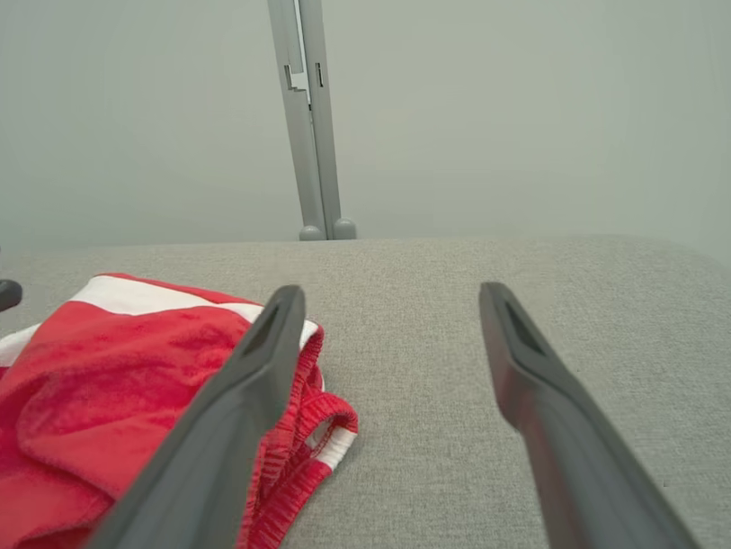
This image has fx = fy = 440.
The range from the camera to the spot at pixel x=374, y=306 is 33.6 cm.
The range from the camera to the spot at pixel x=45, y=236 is 79.3 cm.
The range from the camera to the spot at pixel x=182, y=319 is 21.6 cm.
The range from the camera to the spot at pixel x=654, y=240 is 42.7 cm.
